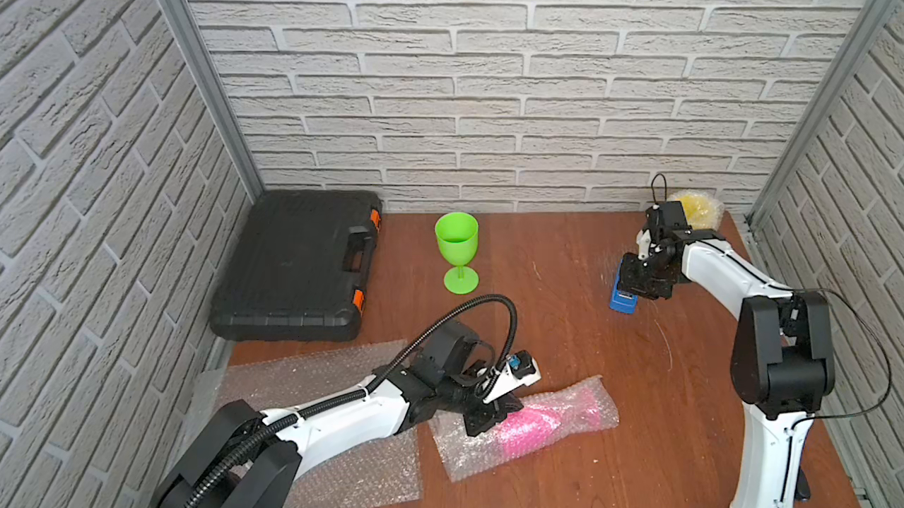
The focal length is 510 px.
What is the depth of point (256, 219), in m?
1.128
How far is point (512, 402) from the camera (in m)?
0.783
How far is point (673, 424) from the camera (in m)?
0.916
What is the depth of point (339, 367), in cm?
96.9
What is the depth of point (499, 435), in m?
0.813
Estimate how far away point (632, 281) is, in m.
0.939
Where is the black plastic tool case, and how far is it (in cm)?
(297, 265), 103.3 cm
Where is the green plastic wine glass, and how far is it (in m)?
(456, 232), 1.009 m
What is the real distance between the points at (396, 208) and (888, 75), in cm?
99.8
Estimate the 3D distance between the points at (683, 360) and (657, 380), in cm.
7.4
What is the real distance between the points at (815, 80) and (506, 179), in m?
0.645
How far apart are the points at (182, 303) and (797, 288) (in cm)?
123.9
